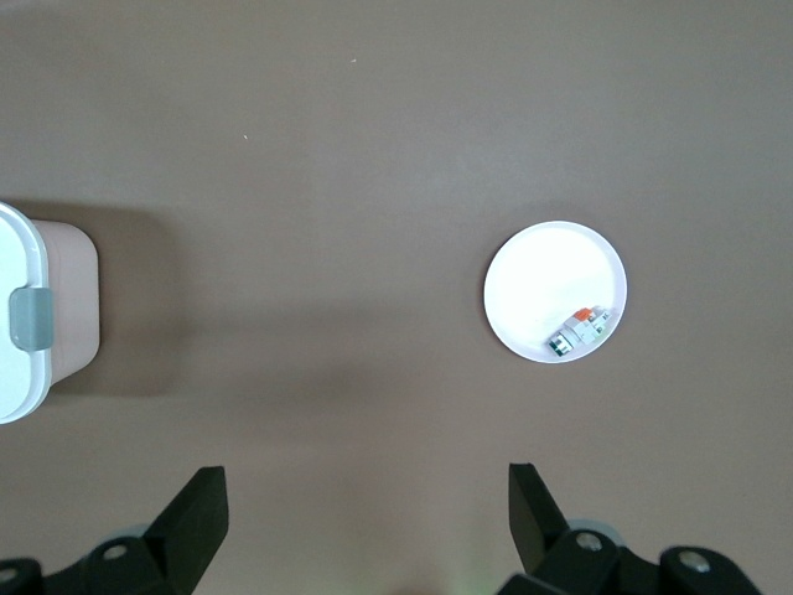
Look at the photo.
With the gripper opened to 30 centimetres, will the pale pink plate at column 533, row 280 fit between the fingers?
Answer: yes
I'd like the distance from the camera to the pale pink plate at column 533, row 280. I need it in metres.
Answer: Close to 0.628 metres.
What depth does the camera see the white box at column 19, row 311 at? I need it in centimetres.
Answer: 48.2 centimetres, roughly.
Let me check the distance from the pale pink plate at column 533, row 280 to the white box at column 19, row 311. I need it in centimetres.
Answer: approx 58.2 centimetres
